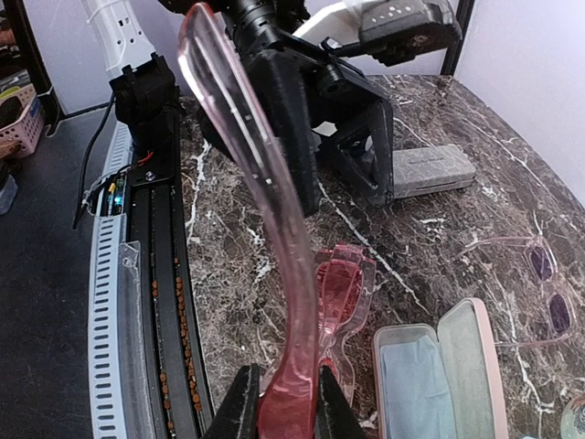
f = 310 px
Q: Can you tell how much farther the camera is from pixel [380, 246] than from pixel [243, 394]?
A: approx. 0.297 m
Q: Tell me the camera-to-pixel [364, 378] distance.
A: approx. 0.270 m
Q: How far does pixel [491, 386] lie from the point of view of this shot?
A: approx. 0.183 m
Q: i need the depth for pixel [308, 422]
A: approx. 0.062 m
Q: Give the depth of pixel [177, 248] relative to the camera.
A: approx. 0.364 m
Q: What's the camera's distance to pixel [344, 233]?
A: approx. 0.378 m
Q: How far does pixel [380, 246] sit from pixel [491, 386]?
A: approx. 0.213 m
